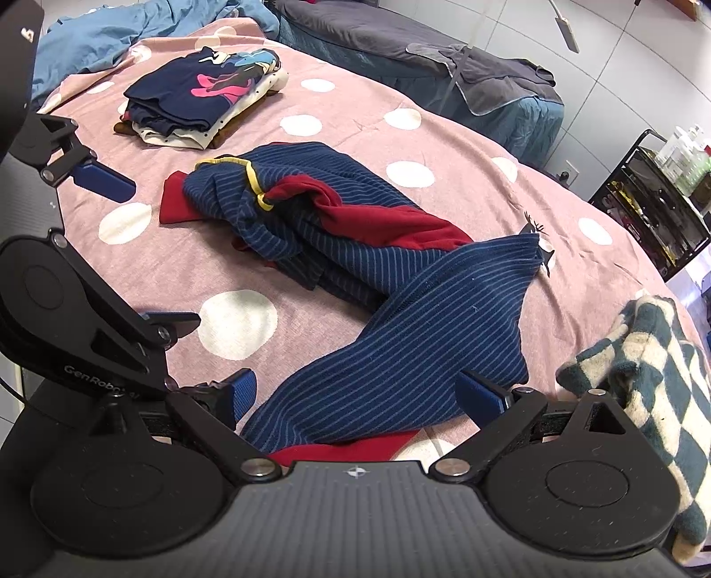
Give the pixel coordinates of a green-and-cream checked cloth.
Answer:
[658, 378]

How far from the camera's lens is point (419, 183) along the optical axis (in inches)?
16.95

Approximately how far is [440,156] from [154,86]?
471 millimetres

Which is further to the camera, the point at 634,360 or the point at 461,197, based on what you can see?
the point at 461,197

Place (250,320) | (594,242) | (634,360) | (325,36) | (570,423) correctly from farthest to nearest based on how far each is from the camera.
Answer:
(325,36) > (594,242) > (250,320) > (634,360) > (570,423)

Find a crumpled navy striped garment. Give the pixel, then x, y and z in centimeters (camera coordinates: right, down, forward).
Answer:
(356,276), at (0.3, -1.0, 26.4)

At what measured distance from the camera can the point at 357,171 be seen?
0.36 metres

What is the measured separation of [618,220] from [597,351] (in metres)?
0.82

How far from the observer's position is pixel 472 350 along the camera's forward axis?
232 millimetres

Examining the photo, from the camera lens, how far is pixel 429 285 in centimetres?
25.4

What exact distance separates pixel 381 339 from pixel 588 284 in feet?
1.04

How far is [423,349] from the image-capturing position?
0.749ft

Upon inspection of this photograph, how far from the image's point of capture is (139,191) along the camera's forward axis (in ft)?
1.10

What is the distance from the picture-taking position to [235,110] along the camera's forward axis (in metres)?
0.42

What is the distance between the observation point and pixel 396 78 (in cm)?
95.1

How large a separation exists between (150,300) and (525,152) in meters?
1.23

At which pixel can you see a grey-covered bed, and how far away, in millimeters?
(422, 54), 825 millimeters

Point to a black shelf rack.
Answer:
[653,200]

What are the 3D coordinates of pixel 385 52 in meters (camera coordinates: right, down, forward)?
(0.112, -0.814, 0.930)

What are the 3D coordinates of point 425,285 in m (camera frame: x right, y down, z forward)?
(0.056, -0.003, 0.254)

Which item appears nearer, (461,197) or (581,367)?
(581,367)
